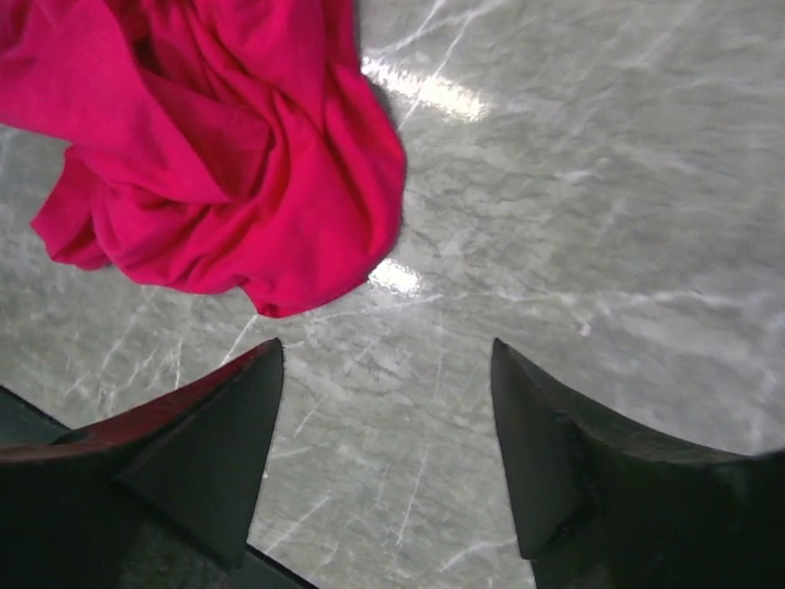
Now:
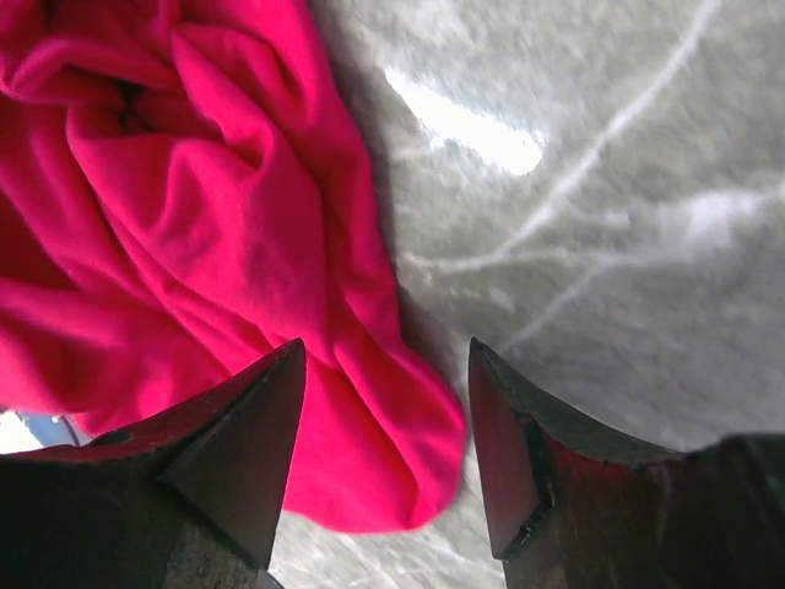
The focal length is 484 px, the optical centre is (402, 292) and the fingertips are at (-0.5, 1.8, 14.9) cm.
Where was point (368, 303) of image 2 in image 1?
[346, 73]
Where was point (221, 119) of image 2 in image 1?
out of view
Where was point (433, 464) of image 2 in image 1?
[385, 190]
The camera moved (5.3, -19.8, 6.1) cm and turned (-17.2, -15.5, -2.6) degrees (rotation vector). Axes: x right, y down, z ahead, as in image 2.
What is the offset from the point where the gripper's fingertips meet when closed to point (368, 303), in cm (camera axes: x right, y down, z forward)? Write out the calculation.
In image 1: (346, 73)
Lens distortion: small
Without the rotation = (346, 73) rotated by (17.2, 15.5, 2.6) degrees = (497, -140)
Shift in y = -140 - 303 = -443 px
Pixels from centre = -140 - 292 = -432 px
Depth = (focal length · move down - pixels from centre · move ahead) / shift = (484 · (-19.8) - (-432) · 6.1) / (-443) = (-9583.2 - (-2635.2)) / (-443) = -6948 / (-443) = 15.7 cm
Right of the camera = (x - centre x) · depth / focal length = (368 - 402) · 15.7 / 484 = -1.1 cm
Down from the camera = (y - centre y) · depth / focal length = (303 - 292) · 15.7 / 484 = 0.4 cm
From the fingertips = (right, down, depth) - fingertips = (-1.1, 0.4, 15.7) - (-0.5, 1.8, 14.9) = (-0.6, -1.4, 0.8) cm
Between the fingers? no
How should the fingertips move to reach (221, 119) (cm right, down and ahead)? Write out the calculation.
In image 1: out of view, so can't triangulate
Depth by eye ≈ 13.9 cm
Right of the camera = (x - centre x) · depth / focal length = (221 - 402) · 13.9 / 484 = -5.2 cm
Down from the camera = (y - centre y) · depth / focal length = (119 - 292) · 13.9 / 484 = -5.0 cm
From the fingertips = (right, down, depth) - fingertips = (-5.2, -5.0, 13.9) - (-0.5, 1.8, 14.9) = (-4.7, -6.8, -1.0) cm
Between the fingers? no
